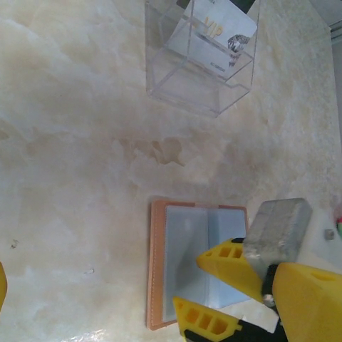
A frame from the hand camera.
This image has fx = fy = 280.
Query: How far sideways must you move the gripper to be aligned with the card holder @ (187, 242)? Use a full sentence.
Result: The TCP must translate sideways to align with the card holder @ (187, 242), by 0.044 metres right.
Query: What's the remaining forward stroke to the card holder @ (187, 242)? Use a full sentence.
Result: The approach-axis offset between the TCP and the card holder @ (187, 242) is 0.131 metres.
